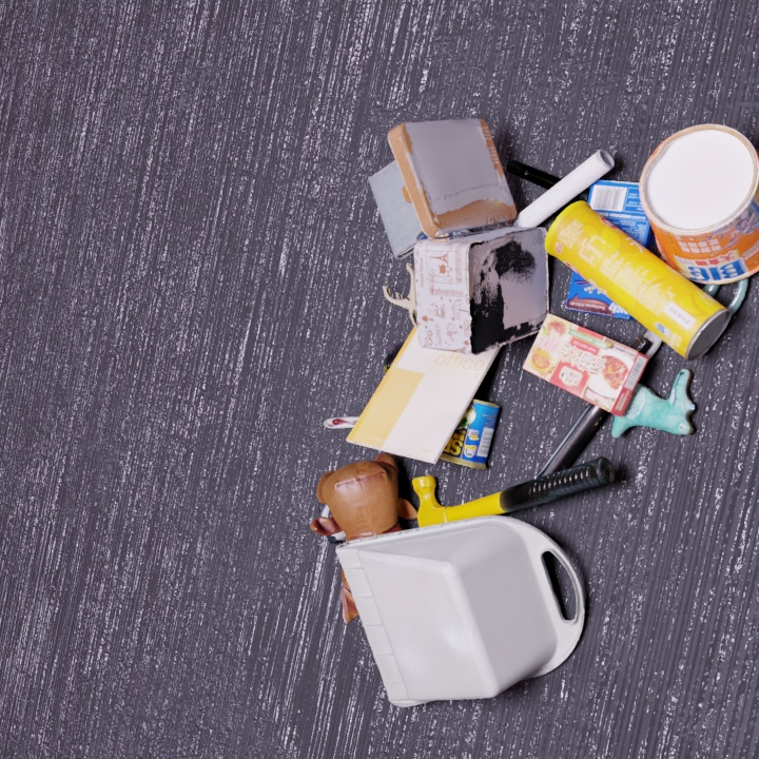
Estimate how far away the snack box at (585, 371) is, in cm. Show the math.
Edge pixels: (534, 339), (636, 387)
Physical size parallel to the image plane ≈ 13.0 cm
Size in the image = sqrt((636 - 534)^2 + (387 - 339)^2) = 113 px
Focal length ≈ 970 px
Distance from the camera = focal length * physical size / size in the image = 970 * 13.0 / 113 = 111.6 cm
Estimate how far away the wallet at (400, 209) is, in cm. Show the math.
Edge pixels: (379, 170), (411, 252)
Physical size parallel to the image plane ≈ 12.1 cm
Size in the image = sqrt((411 - 379)^2 + (252 - 170)^2) = 88 px
Distance from the camera = focal length * physical size / size in the image = 970 * 12.1 / 88 = 133.4 cm
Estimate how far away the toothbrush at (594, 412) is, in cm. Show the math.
Edge pixels: (653, 334), (547, 475)
Physical size parallel to the image plane ≈ 20.6 cm
Size in the image = sqrt((653 - 547)^2 + (475 - 334)^2) = 176 px
Distance from the camera = focal length * physical size / size in the image = 970 * 20.6 / 176 = 113.5 cm
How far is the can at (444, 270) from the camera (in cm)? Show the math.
Edge pixels: (420, 239), (420, 313)
Physical size parallel to the image plane ≈ 9.5 cm
Size in the image = 313 - 239 = 74 px
Distance from the camera = focal length * physical size / size in the image = 970 * 9.5 / 74 = 124.5 cm
